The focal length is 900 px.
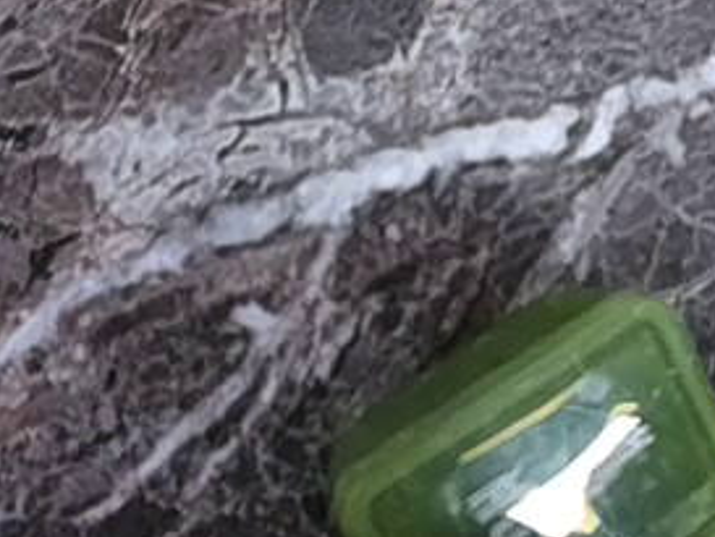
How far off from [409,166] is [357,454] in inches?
1.47

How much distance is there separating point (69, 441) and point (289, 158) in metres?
0.043

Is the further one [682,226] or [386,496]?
[682,226]

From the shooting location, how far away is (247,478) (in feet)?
0.349

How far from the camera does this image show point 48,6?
10.2 centimetres

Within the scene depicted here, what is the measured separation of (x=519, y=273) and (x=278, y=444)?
0.037 meters

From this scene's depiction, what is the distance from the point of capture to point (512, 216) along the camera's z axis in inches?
4.44

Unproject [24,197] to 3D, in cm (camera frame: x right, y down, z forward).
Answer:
(-3.9, -0.8, 10.1)

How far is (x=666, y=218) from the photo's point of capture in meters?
0.117

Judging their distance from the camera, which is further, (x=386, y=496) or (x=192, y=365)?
(x=192, y=365)

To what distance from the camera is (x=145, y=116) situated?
10.4 cm

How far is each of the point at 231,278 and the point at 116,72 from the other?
0.092 ft

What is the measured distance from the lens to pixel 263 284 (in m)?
0.107

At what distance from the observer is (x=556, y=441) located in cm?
8.7

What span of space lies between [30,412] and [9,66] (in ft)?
0.132

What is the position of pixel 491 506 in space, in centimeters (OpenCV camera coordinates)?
(1.3, 2.3, 8.5)

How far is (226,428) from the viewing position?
0.348 ft

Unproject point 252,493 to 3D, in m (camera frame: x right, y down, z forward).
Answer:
(-0.013, 0.027, 0.107)

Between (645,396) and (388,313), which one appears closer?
(645,396)

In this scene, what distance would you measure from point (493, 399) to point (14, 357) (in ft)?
0.183

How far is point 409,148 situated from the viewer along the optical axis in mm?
110
